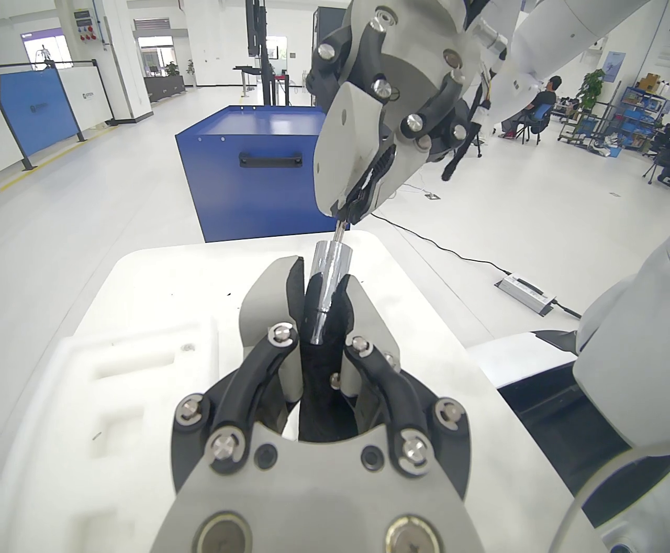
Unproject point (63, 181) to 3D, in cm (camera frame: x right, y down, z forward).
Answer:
(-276.1, -106.8, 248.9)

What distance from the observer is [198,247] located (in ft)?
1.895

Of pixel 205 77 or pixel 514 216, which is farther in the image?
pixel 205 77

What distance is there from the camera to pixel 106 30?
3.735 meters

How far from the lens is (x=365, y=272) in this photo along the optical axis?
52.4cm

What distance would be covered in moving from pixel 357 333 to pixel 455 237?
2.126 metres

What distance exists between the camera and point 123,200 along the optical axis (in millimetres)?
2135

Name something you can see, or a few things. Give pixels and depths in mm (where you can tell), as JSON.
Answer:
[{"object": "key", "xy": [339, 229]}, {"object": "chrome lock", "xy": [322, 320], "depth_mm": 110}]

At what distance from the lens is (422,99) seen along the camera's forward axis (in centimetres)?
12.3

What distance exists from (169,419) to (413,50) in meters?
0.360

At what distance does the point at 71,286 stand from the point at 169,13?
7158 mm

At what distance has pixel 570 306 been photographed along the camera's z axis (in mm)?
1387

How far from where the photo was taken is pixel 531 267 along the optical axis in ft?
5.484

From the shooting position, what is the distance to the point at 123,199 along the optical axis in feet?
7.107

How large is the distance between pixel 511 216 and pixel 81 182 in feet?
14.184

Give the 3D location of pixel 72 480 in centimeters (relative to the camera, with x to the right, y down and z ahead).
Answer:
(-23.4, 18.9, 20.8)

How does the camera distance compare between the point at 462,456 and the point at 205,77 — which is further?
the point at 205,77

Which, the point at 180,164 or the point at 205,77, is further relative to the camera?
the point at 205,77
